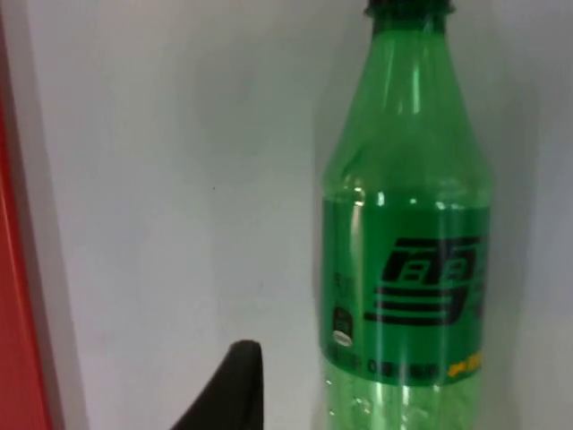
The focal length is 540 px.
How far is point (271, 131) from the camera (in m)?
0.227
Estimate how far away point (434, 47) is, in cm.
17.8
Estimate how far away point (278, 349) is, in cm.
24.2
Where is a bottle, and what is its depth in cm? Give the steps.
Location: (406, 184)
Opposite edges: (324, 213), (488, 216)
Apparent size = sqrt((488 - 324)**2 + (216 - 213)**2) = 164 px
Actual size ~ 5.4 cm
Distance = focal length * actual size / apparent size = 540 * 5.4 / 164 = 17.8 cm
